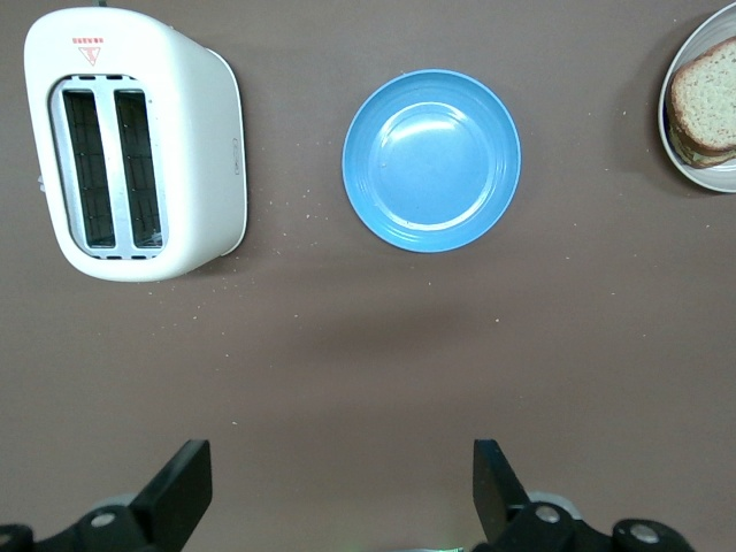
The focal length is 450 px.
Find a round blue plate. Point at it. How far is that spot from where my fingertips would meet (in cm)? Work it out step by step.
Where the fingertips would meet: pixel (344, 449), depth ≈ 16.4 cm
Round blue plate: pixel (432, 150), depth ≈ 50.8 cm
Ahead = object depth - fingertip depth = 50.8 - 16.4 = 34.4 cm
Right of the fingertips ≈ 8.0 cm
Down from the fingertips ≈ -21.2 cm
Total distance = √(ahead² + right² + down²) = √(34.4² + 8.0² + (-21.2)²) = 41.2 cm
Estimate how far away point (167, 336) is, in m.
0.578
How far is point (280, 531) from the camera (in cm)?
65.5
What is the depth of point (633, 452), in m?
0.611
